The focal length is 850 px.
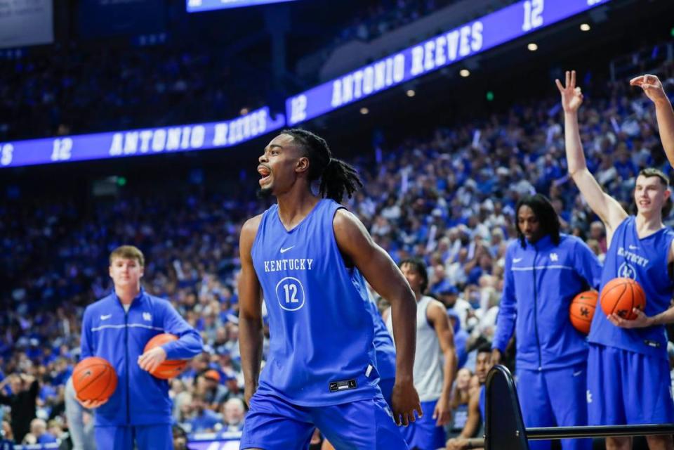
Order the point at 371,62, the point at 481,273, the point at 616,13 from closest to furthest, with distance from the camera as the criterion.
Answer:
the point at 481,273
the point at 616,13
the point at 371,62

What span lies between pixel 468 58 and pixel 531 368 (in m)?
12.1

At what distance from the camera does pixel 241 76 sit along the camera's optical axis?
25.0 meters

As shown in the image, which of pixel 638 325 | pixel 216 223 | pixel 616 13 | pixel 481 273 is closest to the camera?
pixel 638 325

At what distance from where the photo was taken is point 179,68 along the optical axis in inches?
1038

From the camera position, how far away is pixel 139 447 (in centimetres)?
624

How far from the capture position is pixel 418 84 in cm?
1897

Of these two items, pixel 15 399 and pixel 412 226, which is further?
pixel 412 226

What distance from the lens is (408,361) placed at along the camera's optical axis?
352 centimetres

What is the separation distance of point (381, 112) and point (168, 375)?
15.9 m

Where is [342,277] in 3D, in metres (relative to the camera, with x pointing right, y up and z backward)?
(0.02, -0.22, -3.63)

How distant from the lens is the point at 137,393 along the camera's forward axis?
6.23 metres

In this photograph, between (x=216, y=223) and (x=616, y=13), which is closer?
(x=616, y=13)

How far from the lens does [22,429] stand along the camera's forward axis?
11758 millimetres

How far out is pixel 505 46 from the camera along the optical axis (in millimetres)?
16500

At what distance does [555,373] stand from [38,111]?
77.9 ft

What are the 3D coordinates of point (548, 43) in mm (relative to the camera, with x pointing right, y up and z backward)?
(4129, 3540, -16625)

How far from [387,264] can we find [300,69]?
20.1 meters

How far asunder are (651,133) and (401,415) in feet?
32.0

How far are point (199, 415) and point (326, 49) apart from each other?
13159 millimetres

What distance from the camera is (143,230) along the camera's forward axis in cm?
2433

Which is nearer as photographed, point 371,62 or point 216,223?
point 371,62

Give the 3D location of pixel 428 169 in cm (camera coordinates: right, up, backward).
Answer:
(184, 112, -1708)
